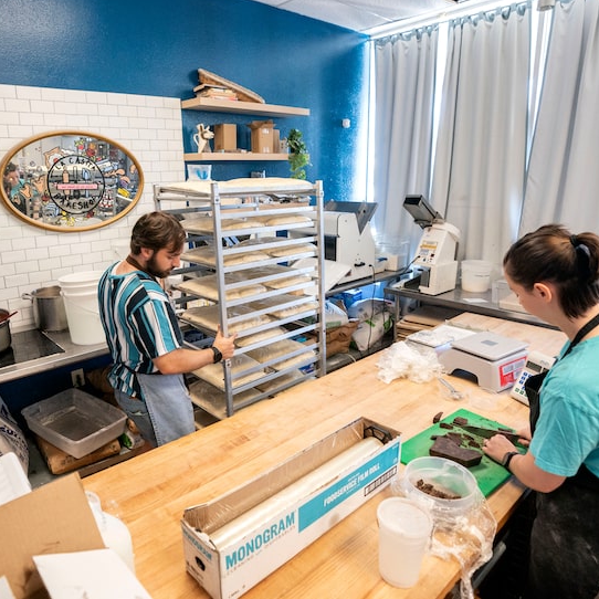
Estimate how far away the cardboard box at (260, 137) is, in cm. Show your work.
Opposite edges: (262, 120), (262, 153)
True size ≈ 28.8 cm
Apparent size = 153 - 120 = 33 px
Focal length ≈ 460 px
Distance from the camera = focal length * true size / apparent size = 460 * 28.8 / 33 = 401.5 cm
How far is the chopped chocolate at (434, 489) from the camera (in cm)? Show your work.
Opposite edges: (415, 483), (457, 499)
True size ≈ 13.3 cm
Apparent size = sqrt((457 - 415)^2 + (499 - 483)^2) = 45 px
Distance from the camera = focal length * true size / apparent size = 460 * 13.3 / 45 = 136.0 cm
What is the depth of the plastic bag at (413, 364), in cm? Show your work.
Opposite edges: (376, 366), (442, 366)
True size ≈ 32.2 cm
Apparent size = 442 - 376 = 66 px
Distance from the camera = focal length * true size / apparent size = 460 * 32.2 / 66 = 224.4 cm
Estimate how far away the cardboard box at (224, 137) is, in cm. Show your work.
Opposite edges: (226, 123), (226, 152)
True size ≈ 23.7 cm
Apparent size = 152 - 123 = 29 px
Distance from the camera = focal length * true size / apparent size = 460 * 23.7 / 29 = 375.9 cm
